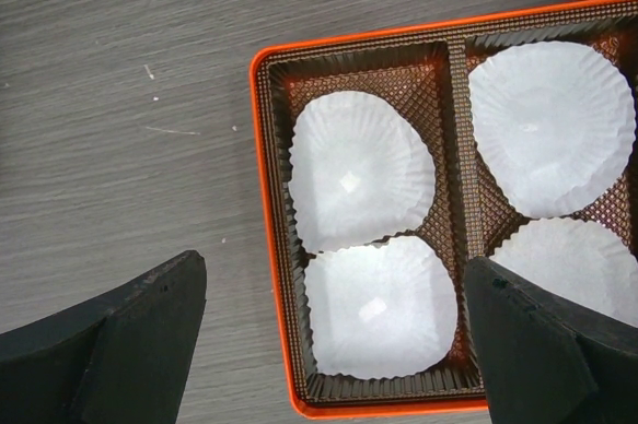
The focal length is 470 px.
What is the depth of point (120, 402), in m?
0.093
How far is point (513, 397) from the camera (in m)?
0.107
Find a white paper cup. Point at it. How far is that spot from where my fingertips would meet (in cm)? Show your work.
Where the fingertips would meet: pixel (333, 267), depth ~ 14.9 cm
White paper cup: pixel (552, 103), depth ~ 27.7 cm
Ahead = object depth - fingertip depth = 27.7 - 14.9 = 12.8 cm
Right of the fingertips ~ 12.6 cm
Down from the fingertips ~ -8.1 cm
Distance = sqrt(ahead**2 + right**2 + down**2) = sqrt(12.8**2 + 12.6**2 + (-8.1)**2) = 19.7 cm
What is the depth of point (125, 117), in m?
0.309
